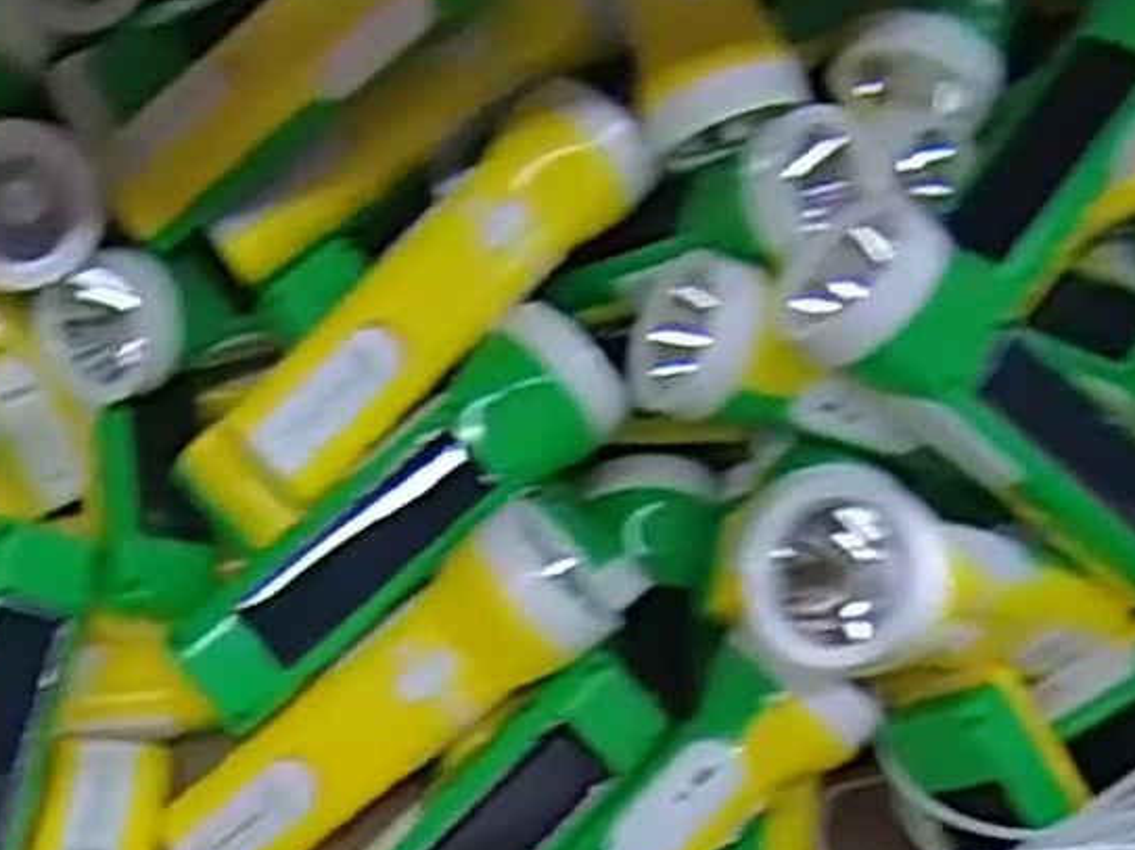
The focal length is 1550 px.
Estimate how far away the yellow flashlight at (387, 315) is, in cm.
51.7
